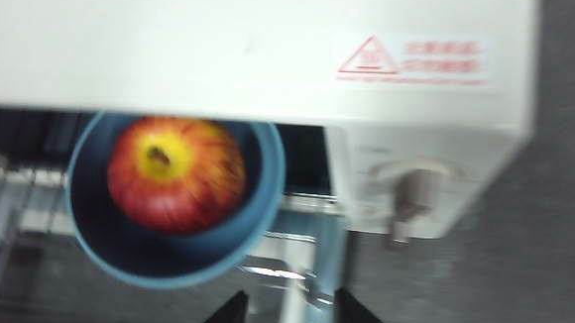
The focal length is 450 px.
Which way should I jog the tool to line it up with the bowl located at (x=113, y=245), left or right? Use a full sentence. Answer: Relative to my fingers, the bowl located at (x=113, y=245) is on my left.
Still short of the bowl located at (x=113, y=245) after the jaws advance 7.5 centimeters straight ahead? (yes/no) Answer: Yes.
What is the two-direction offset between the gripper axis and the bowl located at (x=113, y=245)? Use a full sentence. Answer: Aligning the claw with the bowl located at (x=113, y=245) in gripper coordinates takes 9.8 centimeters to the left and 4.2 centimeters down.
